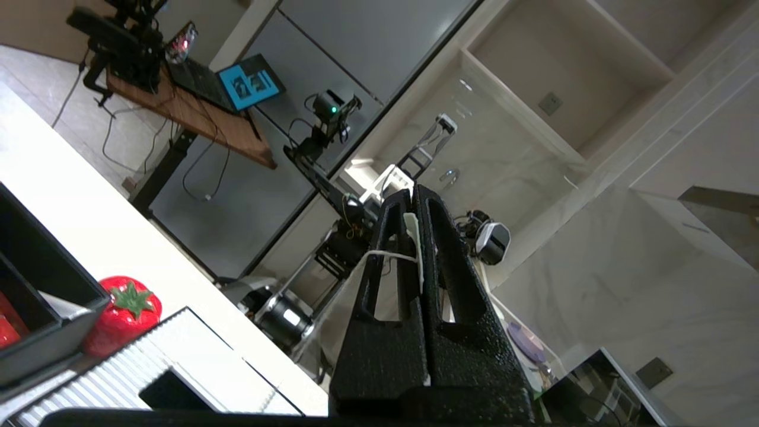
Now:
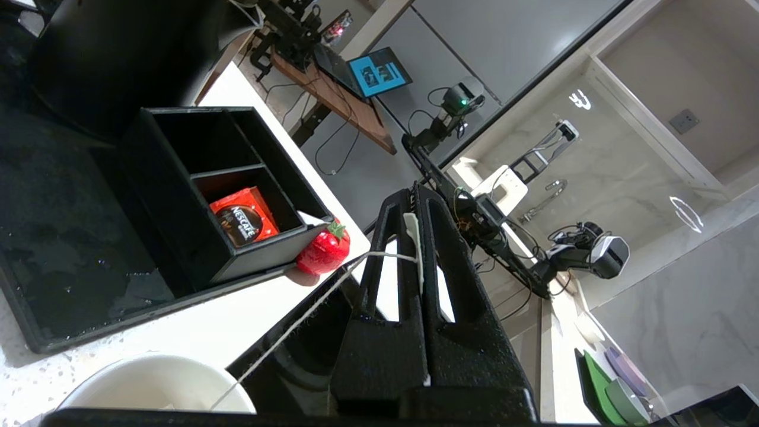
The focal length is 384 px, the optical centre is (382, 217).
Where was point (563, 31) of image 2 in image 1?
[431, 27]
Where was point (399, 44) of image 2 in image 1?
[270, 50]
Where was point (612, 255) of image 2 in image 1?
[494, 241]
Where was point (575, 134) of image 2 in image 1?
[454, 127]
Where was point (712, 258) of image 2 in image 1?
[583, 227]
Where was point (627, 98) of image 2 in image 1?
[498, 86]
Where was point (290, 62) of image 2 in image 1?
[132, 83]
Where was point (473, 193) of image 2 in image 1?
[362, 198]
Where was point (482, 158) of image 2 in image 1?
[379, 156]
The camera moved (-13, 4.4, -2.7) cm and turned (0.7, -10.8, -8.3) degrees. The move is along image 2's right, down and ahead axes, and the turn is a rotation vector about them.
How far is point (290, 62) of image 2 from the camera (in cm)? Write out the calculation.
Same point in image 1: (132, 83)
Lens distortion: small
Without the rotation = (132, 83) rotated by (-0.7, 10.8, 8.3) degrees = (244, 74)
Disparity in x = 244 − 290 = -46 px
Pixels from centre = 244 − 382 = -138 px
Depth = (focal length × move right − pixels from centre × move ahead) ÷ disparity = (384 × (-13) − (-138) × (-2.7)) ÷ (-46) = (-4992 − 372.6) ÷ (-46) = -5364.6 ÷ (-46) = 116.6 cm
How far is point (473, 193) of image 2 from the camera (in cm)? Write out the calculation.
Same point in image 1: (362, 198)
Lens distortion: small
Without the rotation = (362, 198) rotated by (-0.7, 10.8, 8.3) degrees = (437, 205)
Disparity in x = 437 − 473 = -36 px
Pixels from centre = 437 − 382 = 55 px
Depth = (focal length × move right − pixels from centre × move ahead) ÷ disparity = (384 × (-13) − 55 × (-2.7)) ÷ (-36) = (-4992 − (-148.5)) ÷ (-36) = -4843.5 ÷ (-36) = 134.5 cm
